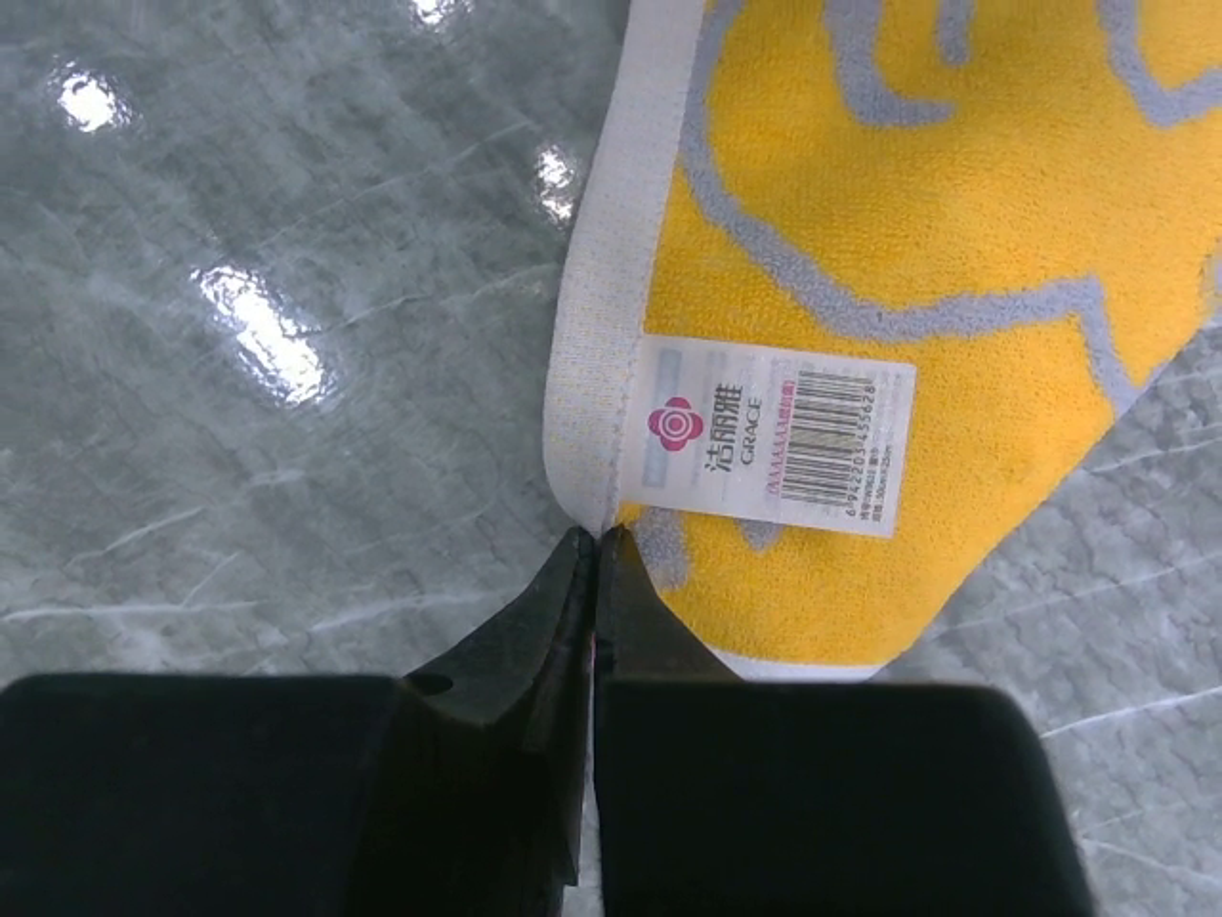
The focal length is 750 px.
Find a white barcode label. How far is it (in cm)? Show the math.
Position in the image: (791, 438)
Opposite edges: (629, 416), (903, 451)
Size in pixels = √((903 − 629)² + (451 − 416)²) = 276 px
Physical size ≈ 5.8 cm
Distance from the camera = focal length × physical size ÷ size in pixels = 750 × 5.8 ÷ 276 = 15.8 cm
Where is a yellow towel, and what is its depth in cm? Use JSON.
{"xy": [961, 190], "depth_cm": 14.9}
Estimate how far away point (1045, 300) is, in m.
0.152
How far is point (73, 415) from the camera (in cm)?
16.1
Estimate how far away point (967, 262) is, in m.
0.150
